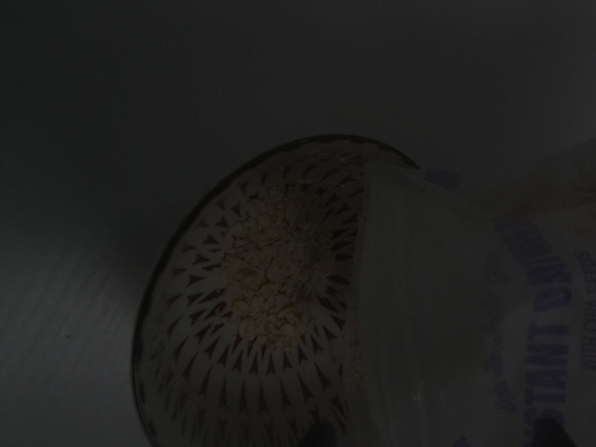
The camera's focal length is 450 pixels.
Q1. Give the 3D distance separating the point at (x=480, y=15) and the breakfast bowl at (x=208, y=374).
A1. 8 inches

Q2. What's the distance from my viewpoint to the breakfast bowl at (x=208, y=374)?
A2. 7 inches

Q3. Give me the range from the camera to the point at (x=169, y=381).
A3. 6 inches

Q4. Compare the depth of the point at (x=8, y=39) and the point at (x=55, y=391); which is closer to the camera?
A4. the point at (x=8, y=39)

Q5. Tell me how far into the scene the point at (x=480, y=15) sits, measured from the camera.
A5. 9 inches

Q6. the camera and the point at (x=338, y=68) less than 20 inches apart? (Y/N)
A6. Y

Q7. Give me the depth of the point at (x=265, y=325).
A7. 8 inches

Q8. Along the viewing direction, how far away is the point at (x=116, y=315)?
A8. 7 inches

